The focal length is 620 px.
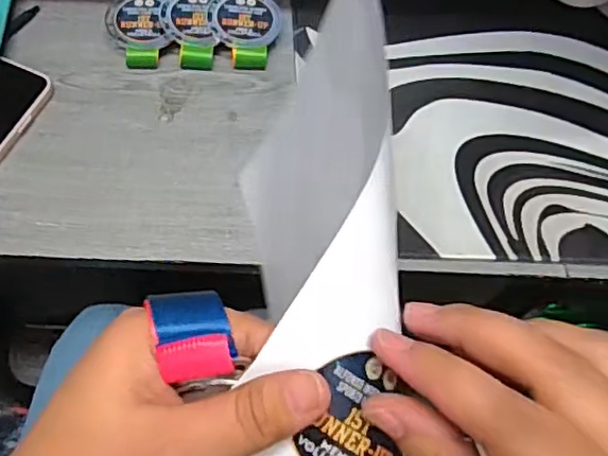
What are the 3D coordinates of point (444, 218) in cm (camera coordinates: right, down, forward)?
(9.2, -0.9, 45.2)

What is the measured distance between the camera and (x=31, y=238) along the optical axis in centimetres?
39.7

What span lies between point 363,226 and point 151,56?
12.73 inches

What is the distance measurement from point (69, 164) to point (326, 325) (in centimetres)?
29.4

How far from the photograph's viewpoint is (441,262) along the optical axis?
437 millimetres

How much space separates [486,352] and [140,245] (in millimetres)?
266

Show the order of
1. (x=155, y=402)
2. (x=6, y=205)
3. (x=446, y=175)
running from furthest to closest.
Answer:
(x=446, y=175) → (x=6, y=205) → (x=155, y=402)

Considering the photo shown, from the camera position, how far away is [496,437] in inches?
7.44

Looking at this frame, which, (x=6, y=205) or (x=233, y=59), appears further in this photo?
(x=233, y=59)

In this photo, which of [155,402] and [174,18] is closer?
[155,402]

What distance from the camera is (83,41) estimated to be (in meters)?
0.479

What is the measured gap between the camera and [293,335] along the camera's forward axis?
0.213 metres

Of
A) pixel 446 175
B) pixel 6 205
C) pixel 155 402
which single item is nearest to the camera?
pixel 155 402

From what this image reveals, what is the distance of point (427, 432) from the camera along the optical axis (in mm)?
211

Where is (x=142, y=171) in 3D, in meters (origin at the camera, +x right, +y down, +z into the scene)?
(-0.121, -0.043, 0.440)

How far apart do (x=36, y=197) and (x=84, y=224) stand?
0.041 meters

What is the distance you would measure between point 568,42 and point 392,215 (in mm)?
406

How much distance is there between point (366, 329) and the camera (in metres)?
0.217

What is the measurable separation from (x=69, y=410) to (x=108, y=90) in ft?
1.055

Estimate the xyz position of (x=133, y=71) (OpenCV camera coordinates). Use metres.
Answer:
(-0.140, -0.128, 0.473)

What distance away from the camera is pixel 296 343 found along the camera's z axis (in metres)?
0.213

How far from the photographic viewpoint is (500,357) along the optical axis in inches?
8.10
